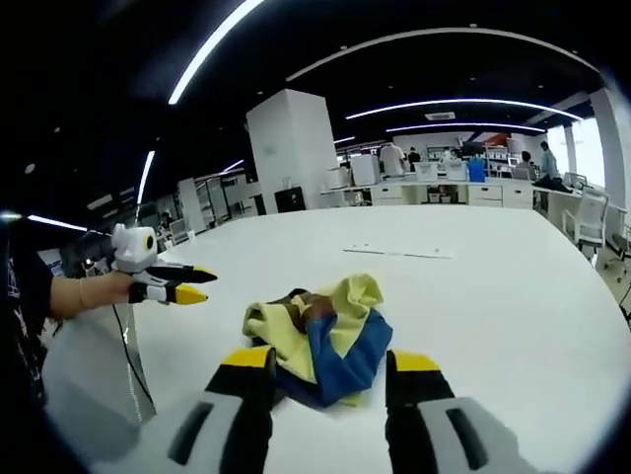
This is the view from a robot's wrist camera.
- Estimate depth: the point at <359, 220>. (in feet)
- 2.9 ft
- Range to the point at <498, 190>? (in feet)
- 5.0 ft
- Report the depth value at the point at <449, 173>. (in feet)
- 6.3 ft
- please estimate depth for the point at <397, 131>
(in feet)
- 17.9 ft
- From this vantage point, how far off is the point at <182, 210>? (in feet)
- 16.3 ft
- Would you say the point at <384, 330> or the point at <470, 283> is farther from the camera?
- the point at <470, 283>
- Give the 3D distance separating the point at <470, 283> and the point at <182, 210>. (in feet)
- 21.7 ft
